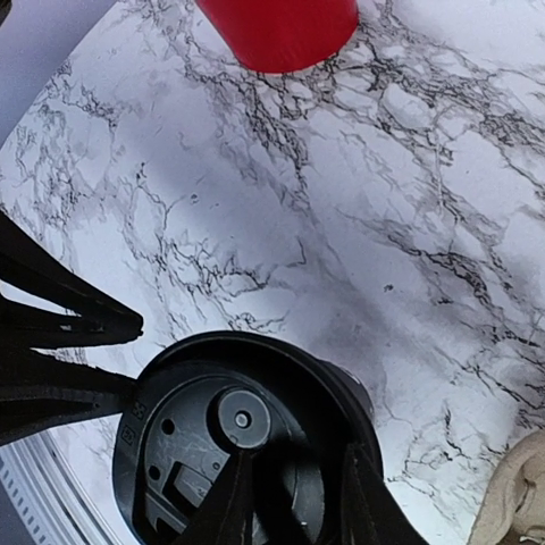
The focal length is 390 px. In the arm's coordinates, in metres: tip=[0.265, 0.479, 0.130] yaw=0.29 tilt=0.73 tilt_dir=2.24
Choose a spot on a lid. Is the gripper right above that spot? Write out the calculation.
Lid: at (200, 454)
Where the gripper would land: (297, 467)
Offset right in the picture ≈ -0.028 m
Offset up in the picture ≈ 0.001 m
Picture right, in the arm's axes = (cos(yaw), sin(yaw)) = (cos(0.29), sin(0.29)) = (0.958, 0.286)
Picture up, in the arm's axes = (-sin(yaw), cos(yaw)) = (-0.286, 0.958)
Move = offset right × picture right + offset up × picture up = -0.028 × (0.958, 0.286) + 0.001 × (-0.286, 0.958) = (-0.027, -0.007) m
New position = tip + move = (0.265, 0.479) + (-0.027, -0.007) = (0.238, 0.472) m
Length of the move = √((-0.027)² + (-0.007)²) = 0.028 m
Lined up (within 0.02 m)? 0.028 ≥ 0.02, so no
